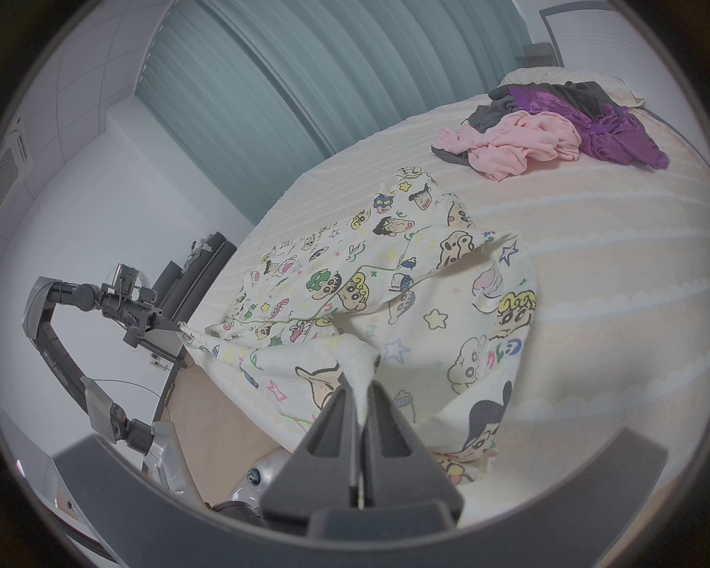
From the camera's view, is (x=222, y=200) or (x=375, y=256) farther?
(x=222, y=200)

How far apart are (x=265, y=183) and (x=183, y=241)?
4.237ft

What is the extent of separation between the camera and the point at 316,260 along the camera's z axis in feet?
1.13

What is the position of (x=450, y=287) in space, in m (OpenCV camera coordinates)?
(0.096, 0.004, 0.180)

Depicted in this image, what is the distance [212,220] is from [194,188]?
474 mm

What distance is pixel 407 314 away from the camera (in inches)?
7.01

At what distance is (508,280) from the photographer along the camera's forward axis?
5.22 inches

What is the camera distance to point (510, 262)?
0.454 ft

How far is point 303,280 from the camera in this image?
344mm

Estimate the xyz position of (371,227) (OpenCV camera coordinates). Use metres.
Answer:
(0.028, -0.097, 0.320)

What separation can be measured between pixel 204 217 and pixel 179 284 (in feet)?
2.93

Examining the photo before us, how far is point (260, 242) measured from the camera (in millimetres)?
733

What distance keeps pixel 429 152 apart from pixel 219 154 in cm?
226.7

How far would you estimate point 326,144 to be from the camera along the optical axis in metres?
1.37

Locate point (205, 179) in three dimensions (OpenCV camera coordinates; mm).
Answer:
(-1869, -1304, 1815)

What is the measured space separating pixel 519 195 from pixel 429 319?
0.22m

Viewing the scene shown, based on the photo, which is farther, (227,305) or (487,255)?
(227,305)

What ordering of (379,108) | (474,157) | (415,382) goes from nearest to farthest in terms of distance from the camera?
(415,382)
(474,157)
(379,108)

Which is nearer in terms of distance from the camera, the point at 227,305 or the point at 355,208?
the point at 355,208

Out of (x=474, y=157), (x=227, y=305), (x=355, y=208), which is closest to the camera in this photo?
(x=474, y=157)

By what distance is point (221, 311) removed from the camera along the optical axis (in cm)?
52.3

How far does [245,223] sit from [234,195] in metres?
0.41

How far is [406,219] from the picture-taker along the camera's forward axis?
283 mm
